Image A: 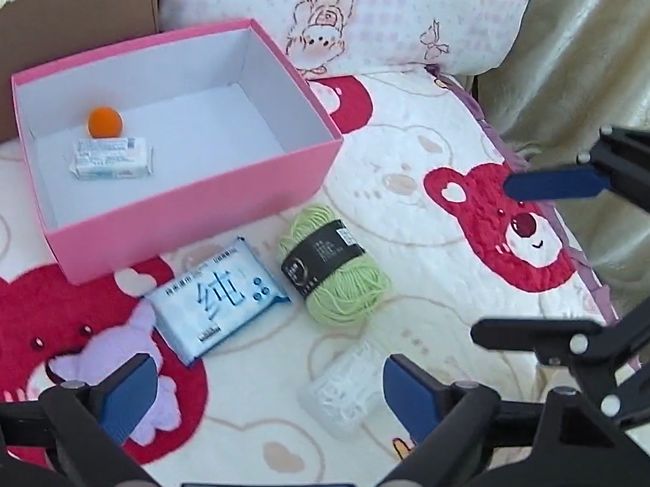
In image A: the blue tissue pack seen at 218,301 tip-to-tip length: 12 cm
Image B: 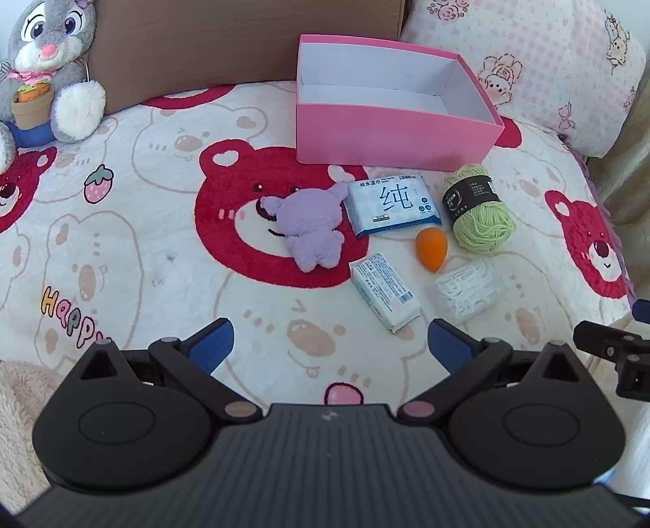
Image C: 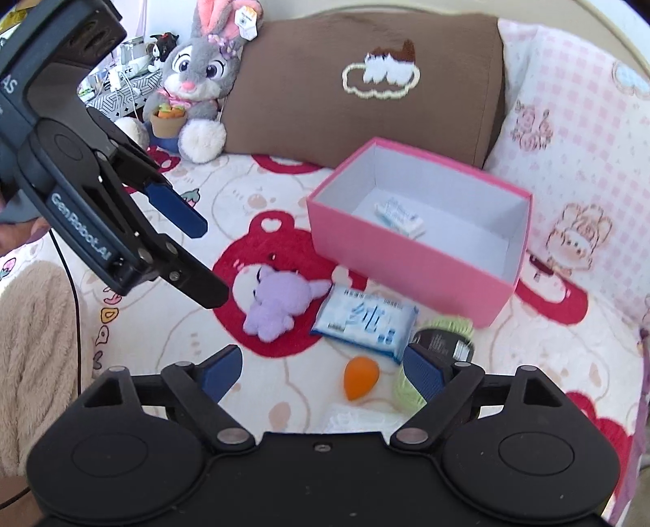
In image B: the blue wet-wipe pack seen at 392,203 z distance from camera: 39 cm
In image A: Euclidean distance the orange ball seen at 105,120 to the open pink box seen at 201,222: 17 cm
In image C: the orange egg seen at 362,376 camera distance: 32 cm
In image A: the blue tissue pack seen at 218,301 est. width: 7 cm
